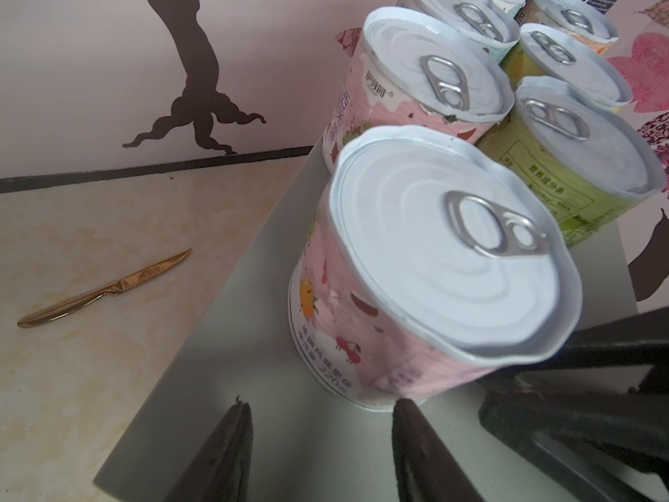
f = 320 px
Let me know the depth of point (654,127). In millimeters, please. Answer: I'd estimate 539 millimeters.
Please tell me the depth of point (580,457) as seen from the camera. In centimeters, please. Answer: Approximately 11 centimeters.
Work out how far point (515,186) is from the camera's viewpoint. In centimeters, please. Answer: About 11 centimeters from the camera.
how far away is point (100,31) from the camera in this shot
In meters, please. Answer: 0.39 meters.
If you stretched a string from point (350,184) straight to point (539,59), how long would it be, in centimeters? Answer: Somewhere around 17 centimeters.
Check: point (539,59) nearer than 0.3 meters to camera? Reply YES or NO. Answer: YES
